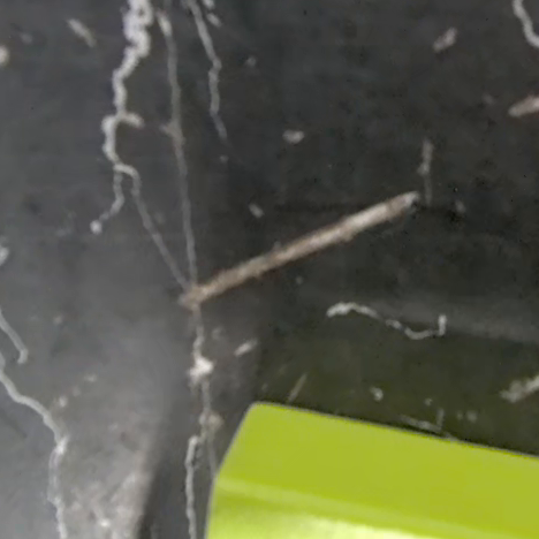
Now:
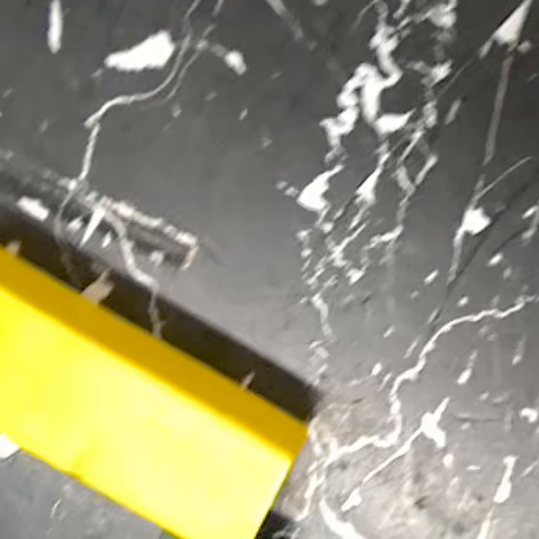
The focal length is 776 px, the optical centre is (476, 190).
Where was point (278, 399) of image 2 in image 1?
out of view
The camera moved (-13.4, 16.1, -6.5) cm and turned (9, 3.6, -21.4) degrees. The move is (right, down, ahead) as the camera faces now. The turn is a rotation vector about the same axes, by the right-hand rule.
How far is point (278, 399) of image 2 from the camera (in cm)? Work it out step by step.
In image 1: out of view, so can't triangulate
Estimated depth: about 18.2 cm
